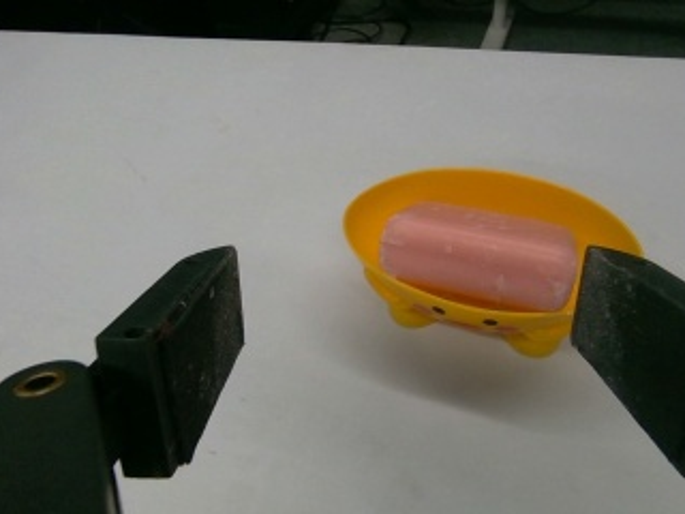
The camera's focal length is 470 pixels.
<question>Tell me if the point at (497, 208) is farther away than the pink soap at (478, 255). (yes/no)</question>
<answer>Yes</answer>
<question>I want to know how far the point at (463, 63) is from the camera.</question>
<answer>Approximately 36.1 cm.</answer>
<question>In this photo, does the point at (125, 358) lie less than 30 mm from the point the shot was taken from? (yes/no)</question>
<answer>No</answer>
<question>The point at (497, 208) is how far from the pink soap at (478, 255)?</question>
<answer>~5.8 cm</answer>
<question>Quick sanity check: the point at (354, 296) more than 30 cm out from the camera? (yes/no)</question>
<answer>No</answer>
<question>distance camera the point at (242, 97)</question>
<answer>I'd estimate 38.6 cm.</answer>
